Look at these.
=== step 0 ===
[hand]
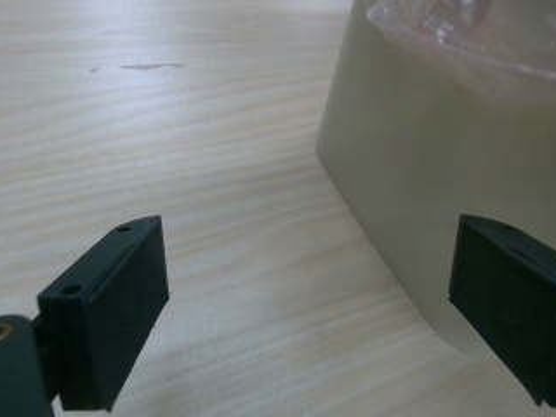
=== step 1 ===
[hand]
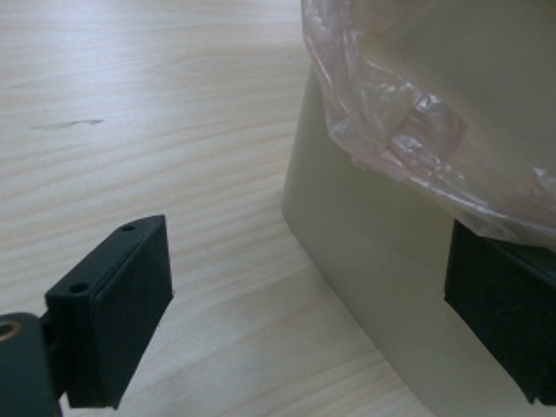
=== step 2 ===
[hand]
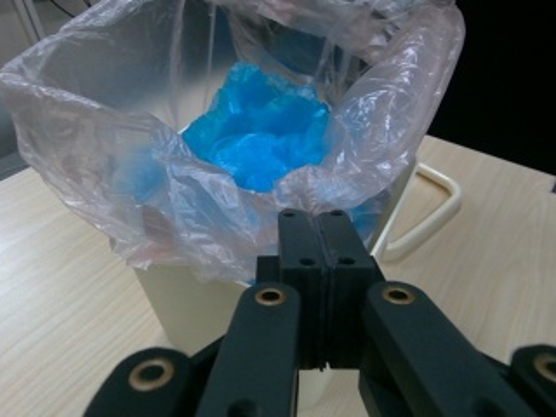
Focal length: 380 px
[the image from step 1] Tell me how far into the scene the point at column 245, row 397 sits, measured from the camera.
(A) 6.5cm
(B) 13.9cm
(B) 13.9cm
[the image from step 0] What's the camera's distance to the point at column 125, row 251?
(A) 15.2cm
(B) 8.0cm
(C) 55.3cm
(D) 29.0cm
(B) 8.0cm
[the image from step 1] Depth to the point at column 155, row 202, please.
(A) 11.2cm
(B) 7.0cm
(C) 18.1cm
(C) 18.1cm
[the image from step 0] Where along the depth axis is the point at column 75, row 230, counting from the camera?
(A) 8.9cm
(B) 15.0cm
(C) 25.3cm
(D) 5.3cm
(B) 15.0cm
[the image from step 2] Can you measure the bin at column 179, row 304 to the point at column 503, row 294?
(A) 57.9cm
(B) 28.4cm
(B) 28.4cm
